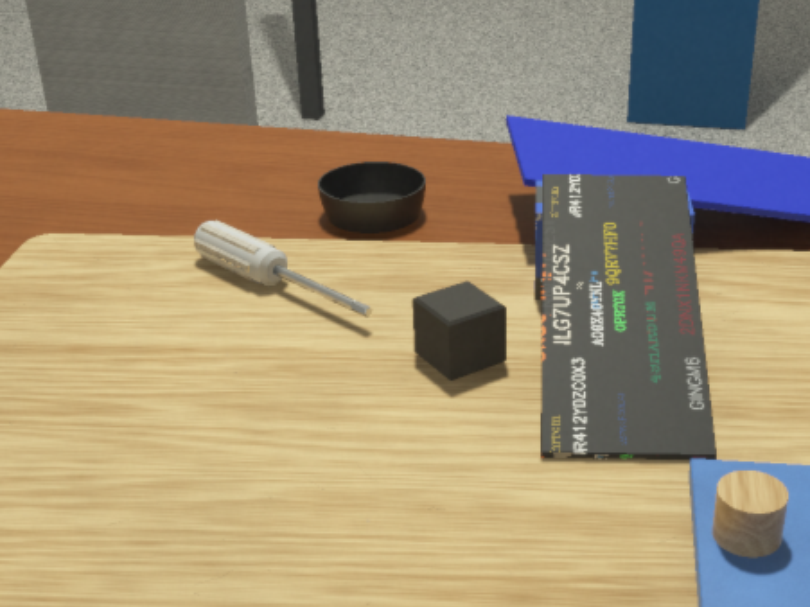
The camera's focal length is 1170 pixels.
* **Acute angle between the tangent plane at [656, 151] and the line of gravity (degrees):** 80
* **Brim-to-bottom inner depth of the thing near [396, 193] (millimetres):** 19
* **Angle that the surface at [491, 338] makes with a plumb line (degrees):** 0
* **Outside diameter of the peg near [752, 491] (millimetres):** 26
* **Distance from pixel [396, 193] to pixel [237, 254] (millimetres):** 141
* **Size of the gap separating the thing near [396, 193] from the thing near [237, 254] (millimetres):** 60
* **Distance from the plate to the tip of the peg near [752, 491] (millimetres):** 20
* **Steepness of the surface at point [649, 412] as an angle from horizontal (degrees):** 20
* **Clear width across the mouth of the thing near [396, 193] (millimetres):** 62
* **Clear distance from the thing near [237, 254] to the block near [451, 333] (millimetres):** 33
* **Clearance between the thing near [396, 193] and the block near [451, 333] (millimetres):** 132
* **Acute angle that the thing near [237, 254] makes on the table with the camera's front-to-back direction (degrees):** 43
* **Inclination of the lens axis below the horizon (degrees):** 28
